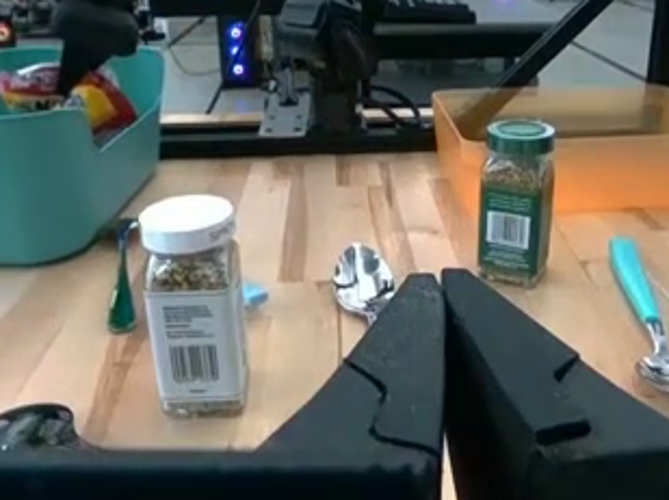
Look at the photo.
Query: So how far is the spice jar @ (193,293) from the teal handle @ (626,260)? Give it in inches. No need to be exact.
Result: 12 inches.
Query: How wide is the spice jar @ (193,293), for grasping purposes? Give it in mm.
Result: 44 millimeters.
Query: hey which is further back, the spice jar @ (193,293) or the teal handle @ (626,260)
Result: The teal handle.
